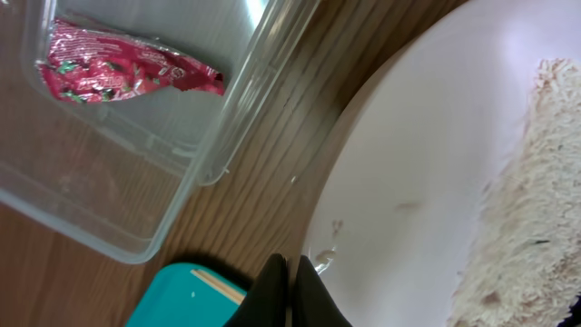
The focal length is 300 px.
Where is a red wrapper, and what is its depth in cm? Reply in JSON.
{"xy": [105, 66], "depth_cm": 21.3}
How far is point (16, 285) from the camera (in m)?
0.375
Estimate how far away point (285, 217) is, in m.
0.269
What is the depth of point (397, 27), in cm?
19.8
